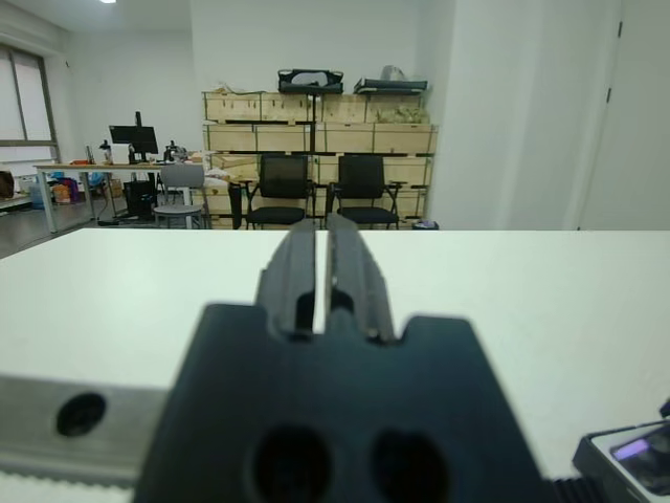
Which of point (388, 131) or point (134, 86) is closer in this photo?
point (388, 131)

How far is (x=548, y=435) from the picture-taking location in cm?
19.8

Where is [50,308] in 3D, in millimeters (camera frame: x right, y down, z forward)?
(-310, 64, 352)

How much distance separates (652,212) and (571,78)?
4.416ft

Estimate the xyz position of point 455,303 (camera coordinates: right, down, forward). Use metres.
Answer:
(0.164, 0.060, 0.372)

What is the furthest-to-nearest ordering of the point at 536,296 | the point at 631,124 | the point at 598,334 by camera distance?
the point at 631,124 > the point at 536,296 > the point at 598,334

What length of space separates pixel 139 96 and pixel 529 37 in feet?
14.634

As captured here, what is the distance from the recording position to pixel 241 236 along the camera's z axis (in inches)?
25.43

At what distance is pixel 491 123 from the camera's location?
9.457 ft

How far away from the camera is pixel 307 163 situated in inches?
106.23

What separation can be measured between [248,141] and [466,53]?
2123 mm

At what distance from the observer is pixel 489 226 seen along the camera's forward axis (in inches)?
126.20

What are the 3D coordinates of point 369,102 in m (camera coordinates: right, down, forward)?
(0.506, -1.544, 3.148)

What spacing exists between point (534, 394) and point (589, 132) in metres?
3.620

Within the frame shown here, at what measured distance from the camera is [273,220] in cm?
265.1

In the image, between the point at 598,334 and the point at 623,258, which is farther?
the point at 623,258

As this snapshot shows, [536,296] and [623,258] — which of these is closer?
[536,296]

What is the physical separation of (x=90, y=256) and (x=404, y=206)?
10.791ft

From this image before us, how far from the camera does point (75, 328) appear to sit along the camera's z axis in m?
0.315

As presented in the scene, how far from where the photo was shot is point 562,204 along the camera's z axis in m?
2.994

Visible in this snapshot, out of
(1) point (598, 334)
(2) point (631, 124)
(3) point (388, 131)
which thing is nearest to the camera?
(1) point (598, 334)

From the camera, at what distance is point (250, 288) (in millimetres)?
406

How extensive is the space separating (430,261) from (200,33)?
3.676m
